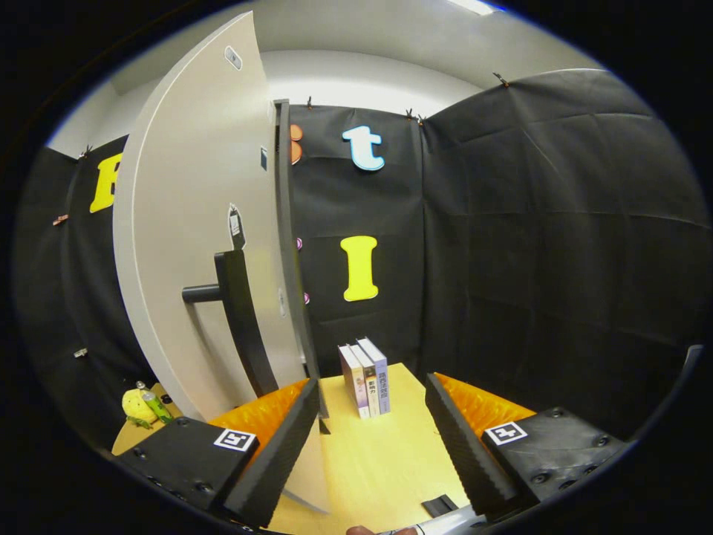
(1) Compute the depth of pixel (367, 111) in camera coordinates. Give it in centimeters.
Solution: 86.7 centimeters.
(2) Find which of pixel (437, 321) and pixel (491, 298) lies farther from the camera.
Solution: Pixel (437, 321).
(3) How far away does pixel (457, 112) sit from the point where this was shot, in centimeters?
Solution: 73.5 centimeters.
